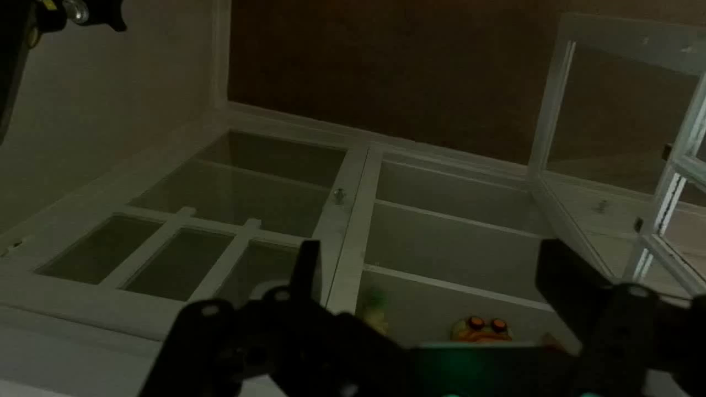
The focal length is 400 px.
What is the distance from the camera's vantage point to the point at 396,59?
127.1 centimetres

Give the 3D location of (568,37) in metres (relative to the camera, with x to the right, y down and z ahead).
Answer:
(0.522, -0.403, 0.993)

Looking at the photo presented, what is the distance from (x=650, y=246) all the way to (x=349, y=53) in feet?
3.191

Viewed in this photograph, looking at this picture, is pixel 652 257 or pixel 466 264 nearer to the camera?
pixel 652 257

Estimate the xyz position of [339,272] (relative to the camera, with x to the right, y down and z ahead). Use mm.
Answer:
(-28, 122, 692)

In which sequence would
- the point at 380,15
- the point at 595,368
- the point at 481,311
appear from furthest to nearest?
the point at 380,15, the point at 481,311, the point at 595,368

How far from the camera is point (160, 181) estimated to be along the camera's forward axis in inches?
36.27

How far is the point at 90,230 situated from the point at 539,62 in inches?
48.37

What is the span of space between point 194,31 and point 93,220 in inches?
24.29

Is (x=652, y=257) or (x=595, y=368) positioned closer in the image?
(x=595, y=368)

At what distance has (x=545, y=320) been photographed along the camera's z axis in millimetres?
771

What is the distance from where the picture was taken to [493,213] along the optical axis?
130.9cm

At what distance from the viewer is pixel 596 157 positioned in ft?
3.499

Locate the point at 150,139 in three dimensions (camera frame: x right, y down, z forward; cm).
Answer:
(-51.3, -15.4, 101.1)

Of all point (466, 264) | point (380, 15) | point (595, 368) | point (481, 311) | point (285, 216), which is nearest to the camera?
point (595, 368)

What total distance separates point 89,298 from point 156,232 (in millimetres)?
186

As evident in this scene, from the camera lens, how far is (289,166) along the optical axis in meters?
1.169

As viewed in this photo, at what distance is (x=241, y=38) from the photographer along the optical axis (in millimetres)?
1291

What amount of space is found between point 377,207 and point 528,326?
0.436 meters

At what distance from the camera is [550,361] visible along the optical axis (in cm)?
9.3

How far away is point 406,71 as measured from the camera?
1285 millimetres

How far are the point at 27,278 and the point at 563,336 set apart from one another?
899 millimetres

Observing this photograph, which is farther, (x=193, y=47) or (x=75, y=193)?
(x=193, y=47)
